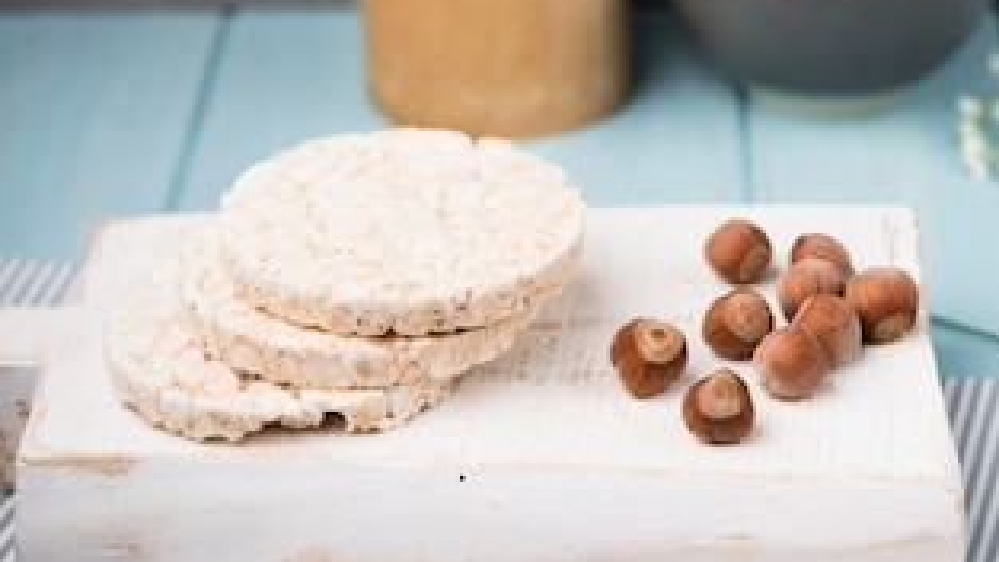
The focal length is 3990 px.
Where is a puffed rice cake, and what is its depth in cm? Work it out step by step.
Position in the image: (327, 346)
Endpoints: (186, 311), (509, 349)
Apparent size = √((509 − 186)² + (349 − 311)²) = 325 px
True size ≈ 8.5 cm
Distance = focal length × true size ÷ apparent size = 3990 × 8.5 ÷ 325 = 104.4 cm
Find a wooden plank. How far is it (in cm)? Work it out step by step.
Position in the image: (509, 474)
Endpoints: (20, 474), (959, 474)
Apparent size = 959 − 20 = 939 px
True size ≈ 24.4 cm
Distance = focal length × true size ÷ apparent size = 3990 × 24.4 ÷ 939 = 103.7 cm
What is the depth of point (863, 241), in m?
1.116
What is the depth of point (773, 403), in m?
1.053
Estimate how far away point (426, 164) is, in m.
1.091
